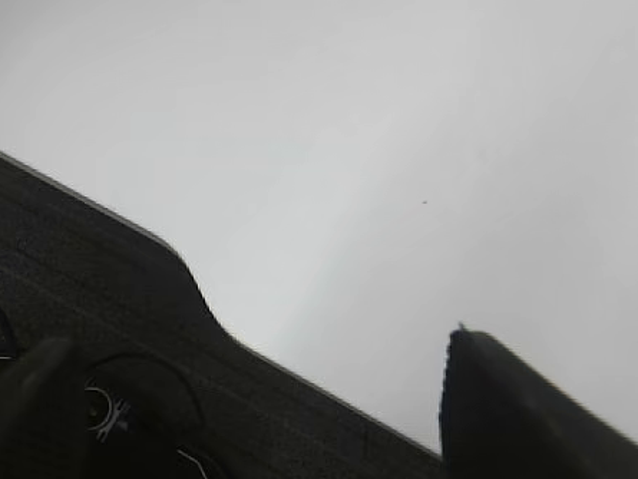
delta depth pixel column 184, row 359 vs pixel column 354, row 60, in m?
=> 0.613m
delta depth pixel column 149, row 284 vs pixel column 579, row 16, in m?
=> 0.640m
delta depth pixel column 270, row 443 vs pixel column 498, row 59, in m?
=> 0.584m
